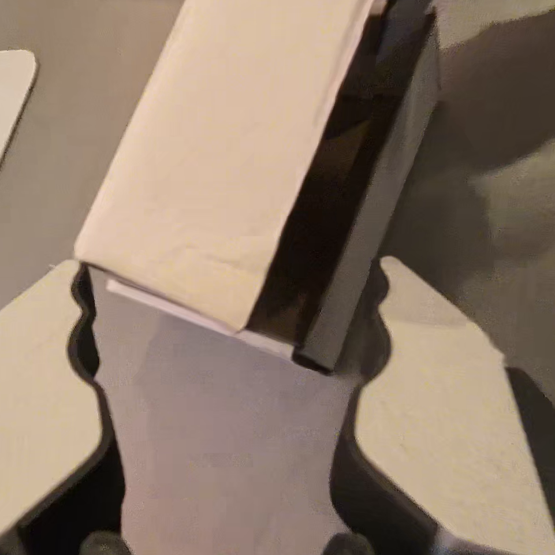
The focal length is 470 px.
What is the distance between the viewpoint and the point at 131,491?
0.792 feet

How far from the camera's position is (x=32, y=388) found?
0.252 ft

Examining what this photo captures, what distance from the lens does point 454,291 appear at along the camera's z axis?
0.22 meters

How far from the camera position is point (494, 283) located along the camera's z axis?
0.702ft

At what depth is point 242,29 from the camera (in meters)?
0.13

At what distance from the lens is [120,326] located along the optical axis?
27.6 cm

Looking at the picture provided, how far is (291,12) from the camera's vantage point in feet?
0.42

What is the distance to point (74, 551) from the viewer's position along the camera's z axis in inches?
2.55
